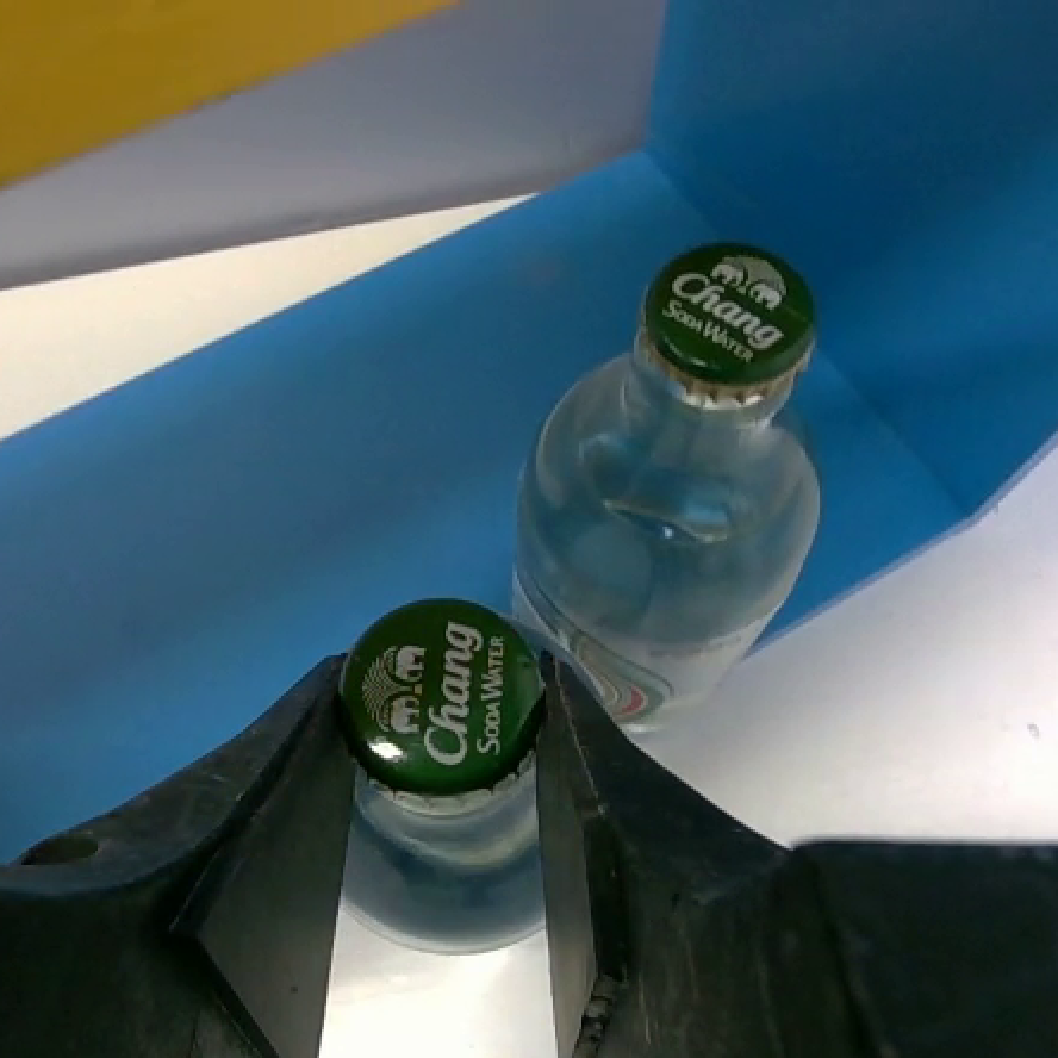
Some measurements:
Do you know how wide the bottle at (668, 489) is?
6.0 cm.
